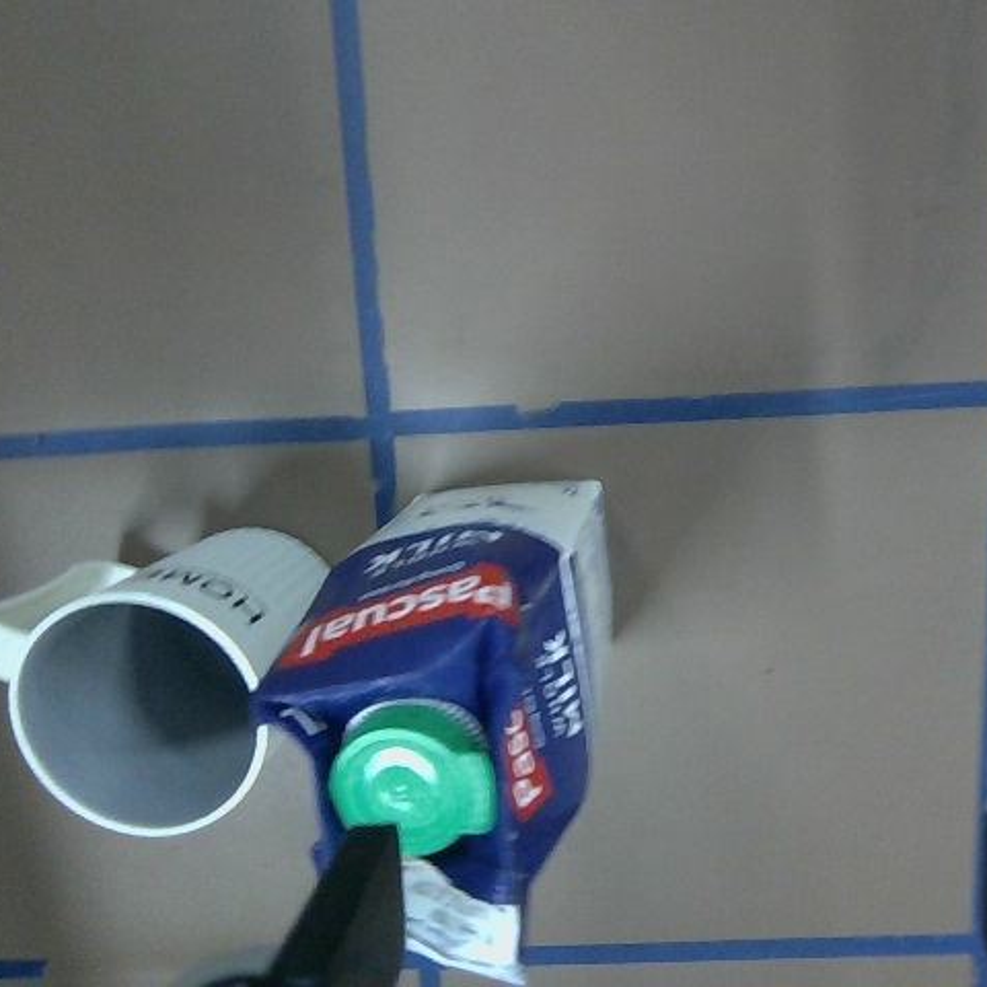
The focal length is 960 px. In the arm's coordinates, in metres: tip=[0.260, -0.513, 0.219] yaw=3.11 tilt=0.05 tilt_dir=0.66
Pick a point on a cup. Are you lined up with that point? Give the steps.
Cup: pixel (128, 667)
Where the gripper would land: (667, 557)
Offset right in the picture ≈ -0.200 m
Offset up in the picture ≈ -0.030 m
Picture right, in the arm's axes = (cos(yaw), sin(yaw)) = (cos(3.11), sin(3.11)) = (-1.000, 0.032)
Picture up, in the arm's axes = (-sin(yaw), cos(yaw)) = (-0.032, -1.000)
Move = offset right · picture right + offset up · picture up = -0.200 · (-1.000, 0.032) + (-0.030) · (-0.032, -1.000) = (0.201, 0.024) m
New position = tip + move = (0.260, -0.513) + (0.201, 0.024) = (0.461, -0.489) m
Distance to move = √(0.201² + 0.024²) = 0.202 m
Lined up (within 0.02 m)? 0.202 ≥ 0.02, so no
